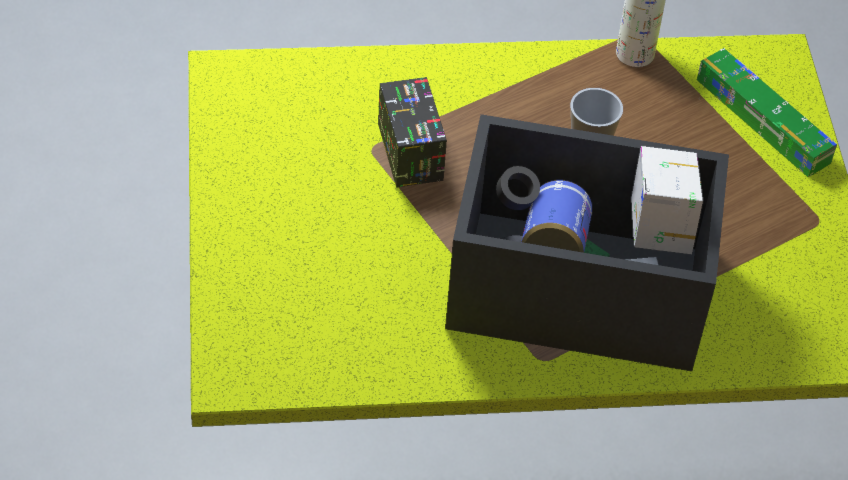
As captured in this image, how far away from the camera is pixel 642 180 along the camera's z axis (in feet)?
7.054

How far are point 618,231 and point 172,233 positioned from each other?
4.042 feet

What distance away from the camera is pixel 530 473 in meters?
3.064

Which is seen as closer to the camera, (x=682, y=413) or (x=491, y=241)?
(x=491, y=241)

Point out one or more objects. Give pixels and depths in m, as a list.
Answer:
- box (666,200): 2.115 m

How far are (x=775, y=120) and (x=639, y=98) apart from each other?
18.6cm

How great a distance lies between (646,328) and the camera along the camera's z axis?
2.172m

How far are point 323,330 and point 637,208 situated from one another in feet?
1.321

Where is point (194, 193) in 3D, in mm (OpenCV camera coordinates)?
(-291, -59, 2362)

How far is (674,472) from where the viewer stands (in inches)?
121.20

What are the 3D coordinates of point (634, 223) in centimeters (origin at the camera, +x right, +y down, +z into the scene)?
(24.6, -1.9, 217.9)

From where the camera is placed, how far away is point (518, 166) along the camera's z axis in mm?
2215

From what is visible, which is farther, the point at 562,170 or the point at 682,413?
the point at 682,413

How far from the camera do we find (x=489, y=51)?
8.357 ft

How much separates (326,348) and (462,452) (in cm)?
91.3

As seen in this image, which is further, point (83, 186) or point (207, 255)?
point (83, 186)

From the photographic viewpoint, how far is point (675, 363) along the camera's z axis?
221.3 cm

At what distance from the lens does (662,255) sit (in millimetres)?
2328
